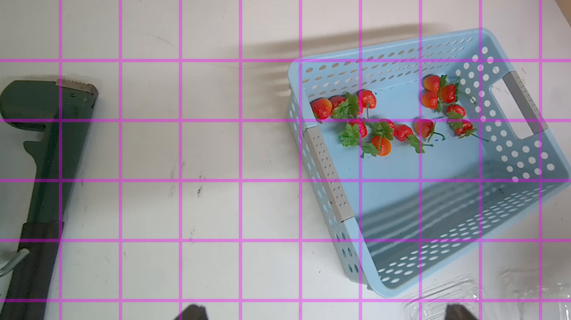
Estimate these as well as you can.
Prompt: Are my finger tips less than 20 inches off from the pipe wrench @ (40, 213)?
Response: yes

